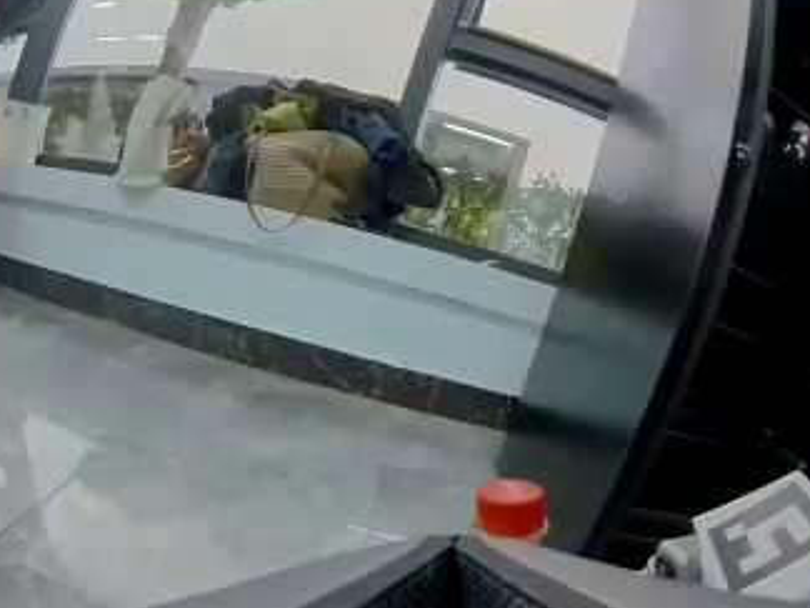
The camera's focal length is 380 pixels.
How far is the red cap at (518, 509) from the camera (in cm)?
16.8
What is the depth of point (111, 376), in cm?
62.1
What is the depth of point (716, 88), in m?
0.289
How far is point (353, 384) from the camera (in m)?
0.904
